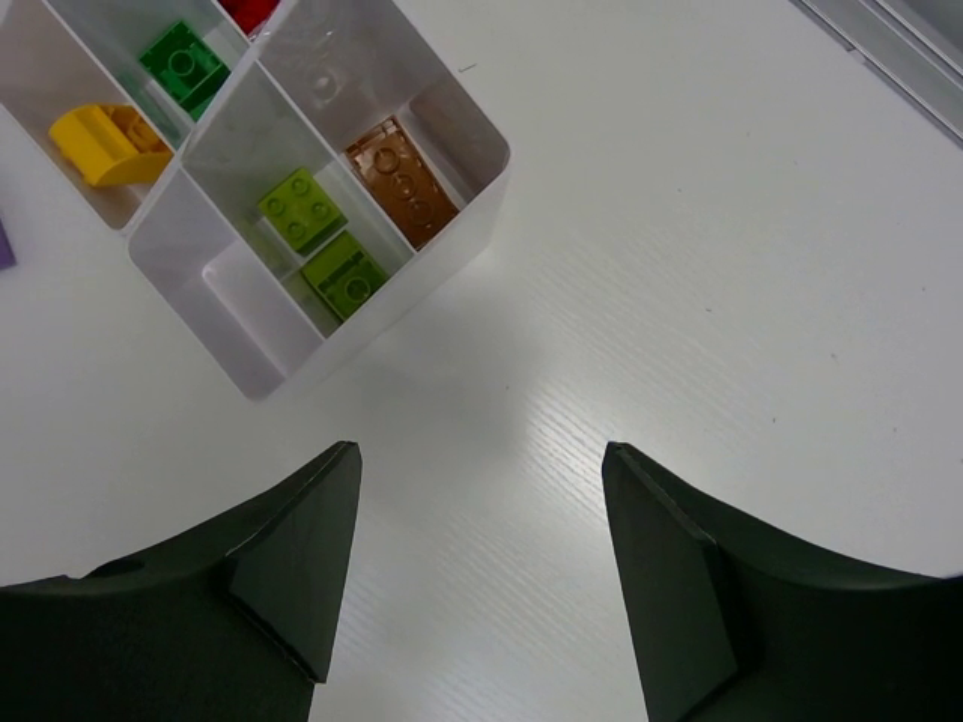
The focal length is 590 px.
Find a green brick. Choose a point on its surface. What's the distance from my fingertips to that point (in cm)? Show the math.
Where the fingertips would meet: at (481, 454), depth ≈ 14.9 cm
Green brick: at (298, 209), depth ≈ 30.4 cm
Forward = object depth - fingertip depth = 30.4 - 14.9 = 15.5 cm
Right of the fingertips ≈ -9.7 cm
Down from the fingertips ≈ -10.3 cm
Total distance = √(forward² + right² + down²) = √(15.5² + (-9.7)² + (-10.3)²) = 21.0 cm
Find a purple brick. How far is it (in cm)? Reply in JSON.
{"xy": [8, 259], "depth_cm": 31.8}
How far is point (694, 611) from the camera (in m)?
0.086
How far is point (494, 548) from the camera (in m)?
0.332
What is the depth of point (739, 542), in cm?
8.3
